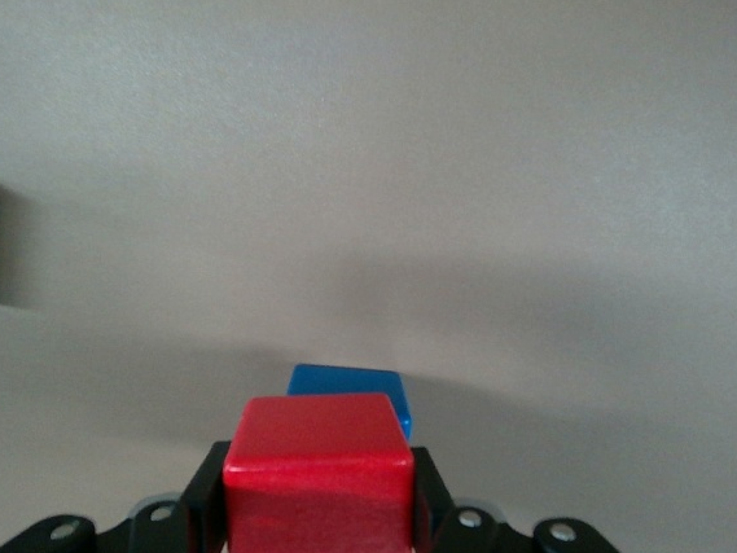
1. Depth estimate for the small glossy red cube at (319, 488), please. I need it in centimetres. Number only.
13.3
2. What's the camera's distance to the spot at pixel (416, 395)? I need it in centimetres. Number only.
23.3
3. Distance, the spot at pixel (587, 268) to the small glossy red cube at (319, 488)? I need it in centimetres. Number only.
15.7
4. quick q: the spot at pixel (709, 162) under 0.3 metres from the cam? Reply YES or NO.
YES
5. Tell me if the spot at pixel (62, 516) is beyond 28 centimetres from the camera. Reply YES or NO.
NO
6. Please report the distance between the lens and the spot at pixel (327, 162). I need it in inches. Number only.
8.5
